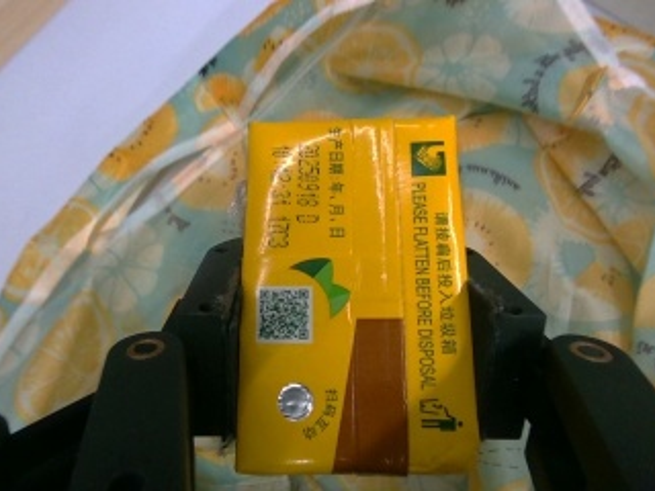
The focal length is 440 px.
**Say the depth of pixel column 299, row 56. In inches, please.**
About 8.0 in

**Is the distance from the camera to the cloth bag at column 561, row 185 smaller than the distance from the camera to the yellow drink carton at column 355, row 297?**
No

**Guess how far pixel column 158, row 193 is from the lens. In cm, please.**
About 19.6 cm

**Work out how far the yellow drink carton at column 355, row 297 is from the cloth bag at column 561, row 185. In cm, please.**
About 12.7 cm

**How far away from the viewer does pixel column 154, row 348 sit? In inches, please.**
About 2.7 in

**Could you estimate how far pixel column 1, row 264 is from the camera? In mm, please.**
About 225 mm

